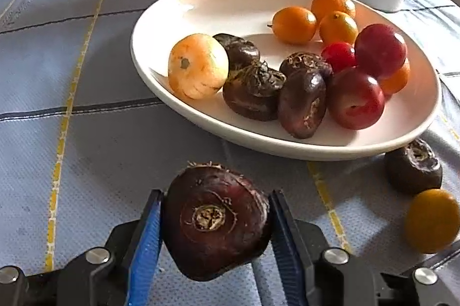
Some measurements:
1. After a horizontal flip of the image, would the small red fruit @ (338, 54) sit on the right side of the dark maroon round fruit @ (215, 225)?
No.
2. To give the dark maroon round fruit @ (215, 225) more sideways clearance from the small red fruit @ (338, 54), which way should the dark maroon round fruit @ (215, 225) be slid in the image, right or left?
Left.
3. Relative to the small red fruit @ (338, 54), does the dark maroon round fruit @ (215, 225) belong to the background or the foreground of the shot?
The foreground.
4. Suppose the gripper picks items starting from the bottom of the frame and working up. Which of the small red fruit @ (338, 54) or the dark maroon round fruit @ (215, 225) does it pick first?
The dark maroon round fruit.
